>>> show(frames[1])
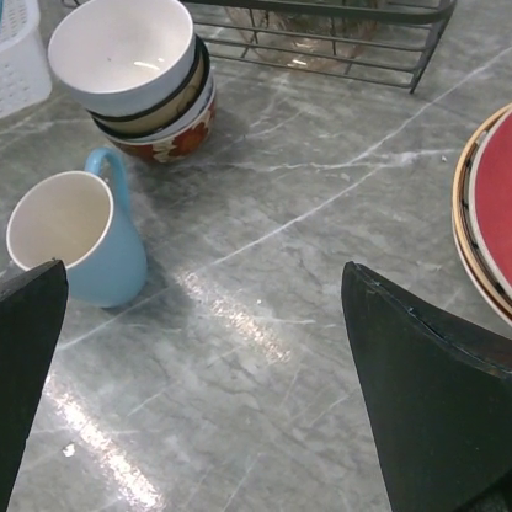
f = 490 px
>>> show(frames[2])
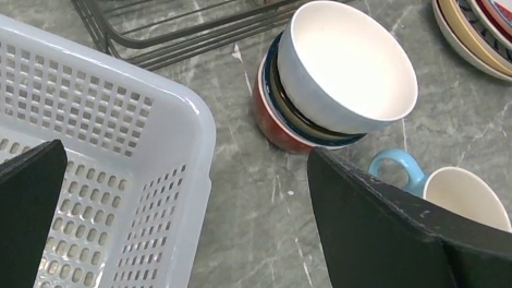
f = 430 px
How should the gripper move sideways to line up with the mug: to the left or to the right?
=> right
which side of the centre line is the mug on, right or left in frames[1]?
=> left
